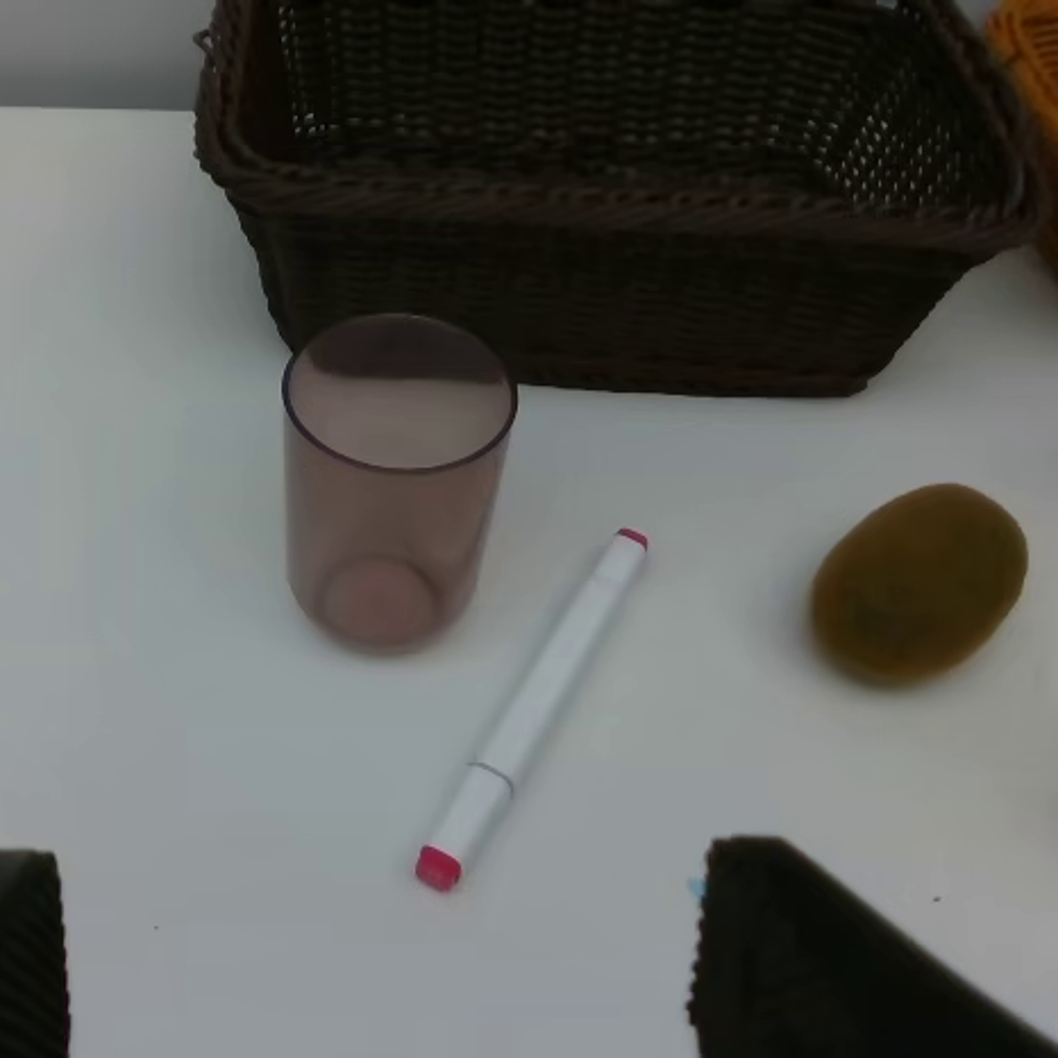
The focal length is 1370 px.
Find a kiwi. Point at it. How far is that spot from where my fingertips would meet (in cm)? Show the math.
Where the fingertips would meet: at (381, 889), depth ≈ 12.4 cm
Kiwi: at (920, 582), depth ≈ 45.9 cm
Forward = object depth - fingertip depth = 45.9 - 12.4 = 33.5 cm
Right of the fingertips ≈ 18.7 cm
Down from the fingertips ≈ -2.1 cm
Total distance = √(forward² + right² + down²) = √(33.5² + 18.7² + (-2.1)²) = 38.4 cm
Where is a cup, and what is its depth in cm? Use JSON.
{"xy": [393, 482], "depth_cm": 39.6}
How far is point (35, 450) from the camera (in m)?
0.53
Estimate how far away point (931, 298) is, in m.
0.52
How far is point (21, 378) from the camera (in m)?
0.56
